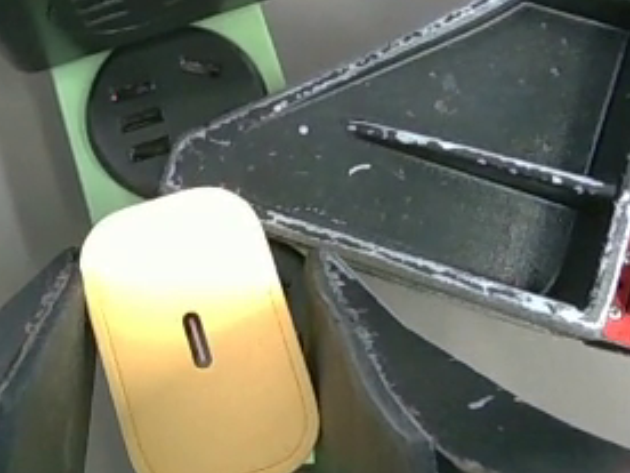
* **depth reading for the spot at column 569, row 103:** 15.9 cm
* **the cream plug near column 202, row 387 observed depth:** 12.6 cm
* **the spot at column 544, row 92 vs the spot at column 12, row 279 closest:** the spot at column 544, row 92
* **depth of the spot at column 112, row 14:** 15.9 cm
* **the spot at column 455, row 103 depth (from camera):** 16.0 cm
